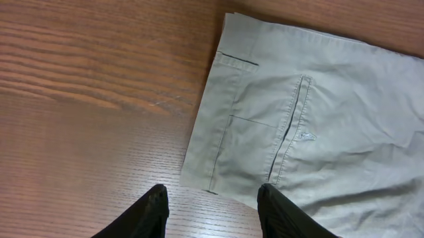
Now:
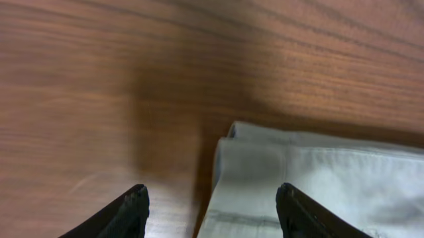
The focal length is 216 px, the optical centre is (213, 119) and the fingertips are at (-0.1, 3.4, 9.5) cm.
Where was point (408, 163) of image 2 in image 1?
[331, 39]
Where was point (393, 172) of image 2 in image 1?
[322, 46]
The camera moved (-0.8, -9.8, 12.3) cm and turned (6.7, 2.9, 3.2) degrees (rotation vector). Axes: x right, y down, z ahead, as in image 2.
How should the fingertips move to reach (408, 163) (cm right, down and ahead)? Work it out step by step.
In image 1: (331, 39)
Lens distortion: small
With the camera's turn undone = (331, 39) rotated by (-6.7, -2.9, -3.2) degrees = (310, 63)
Parallax in y = 63 - 163 = -100 px
Pixels from centre = 63 - 119 = -56 px
Depth = (focal length * move down - pixels from centre * move ahead) / parallax = (216 * (-9.8) - (-56) * 12.3) / (-100) = (-2116.8 - (-688.8)) / (-100) = -1428 / (-100) = 14.3 cm
Right of the camera ~ 13.1 cm
Down from the camera ~ 3.0 cm
Offset = (right, down, depth) - fingertips = (13.1, 3.0, 14.3) - (-0.1, 3.4, 9.5) = (13.2, -0.4, 4.8) cm
Is that point where the fingertips would close? no
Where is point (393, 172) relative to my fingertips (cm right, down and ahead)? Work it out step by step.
In image 1: (322, 46)
Lens distortion: small
With the camera's turn undone = (322, 46) rotated by (-6.7, -2.9, -3.2) degrees = (302, 69)
Parallax in y = 69 - 172 = -103 px
Pixels from centre = 69 - 119 = -50 px
Depth = (focal length * move down - pixels from centre * move ahead) / parallax = (216 * (-9.8) - (-50) * 12.3) / (-103) = (-2116.8 - (-615)) / (-103) = -1501.8 / (-103) = 14.6 cm
Right of the camera ~ 12.3 cm
Down from the camera ~ 3.7 cm
Offset = (right, down, depth) - fingertips = (12.3, 3.7, 14.6) - (-0.1, 3.4, 9.5) = (12.4, 0.3, 5.1) cm
Is that point where the fingertips would close? no
